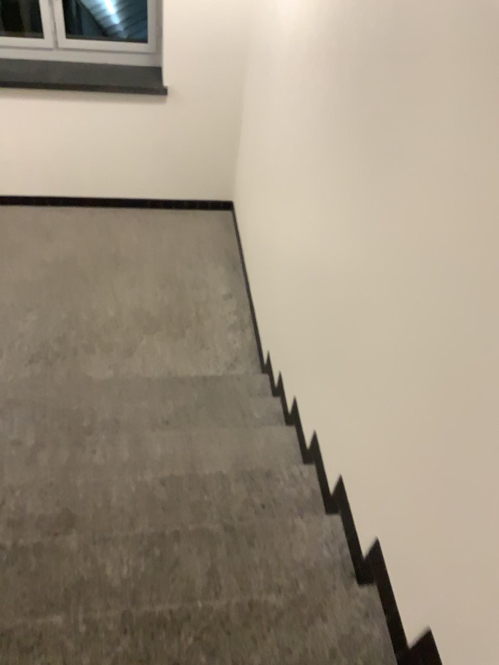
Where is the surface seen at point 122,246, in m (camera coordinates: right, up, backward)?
(-0.94, 0.59, -4.18)

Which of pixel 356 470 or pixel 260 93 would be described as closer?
pixel 356 470

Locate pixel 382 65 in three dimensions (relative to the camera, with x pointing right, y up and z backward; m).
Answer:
(0.38, 0.74, -1.59)

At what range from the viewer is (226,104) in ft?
13.5

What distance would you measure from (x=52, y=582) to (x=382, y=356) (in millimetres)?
1206

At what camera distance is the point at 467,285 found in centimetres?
115

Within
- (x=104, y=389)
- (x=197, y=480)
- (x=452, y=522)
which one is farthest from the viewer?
(x=104, y=389)

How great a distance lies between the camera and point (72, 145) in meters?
4.15

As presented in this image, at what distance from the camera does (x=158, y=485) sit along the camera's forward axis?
7.15 ft

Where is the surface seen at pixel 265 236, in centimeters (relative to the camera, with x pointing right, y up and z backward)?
(10, 53, -332)

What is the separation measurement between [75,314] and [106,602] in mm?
2280

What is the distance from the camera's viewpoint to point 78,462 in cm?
234

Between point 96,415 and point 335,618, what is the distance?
157 centimetres

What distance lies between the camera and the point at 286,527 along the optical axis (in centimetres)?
196

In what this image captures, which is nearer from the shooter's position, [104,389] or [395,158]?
[395,158]

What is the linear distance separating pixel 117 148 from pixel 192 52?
90 centimetres

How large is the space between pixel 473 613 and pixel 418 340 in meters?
0.60

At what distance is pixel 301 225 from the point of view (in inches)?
97.6

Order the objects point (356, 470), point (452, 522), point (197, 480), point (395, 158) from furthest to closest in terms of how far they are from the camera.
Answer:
point (197, 480) → point (356, 470) → point (395, 158) → point (452, 522)

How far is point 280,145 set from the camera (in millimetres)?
2875

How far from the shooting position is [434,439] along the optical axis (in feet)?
4.27

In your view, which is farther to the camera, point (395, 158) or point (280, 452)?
point (280, 452)

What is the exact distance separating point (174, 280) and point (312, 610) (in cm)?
273
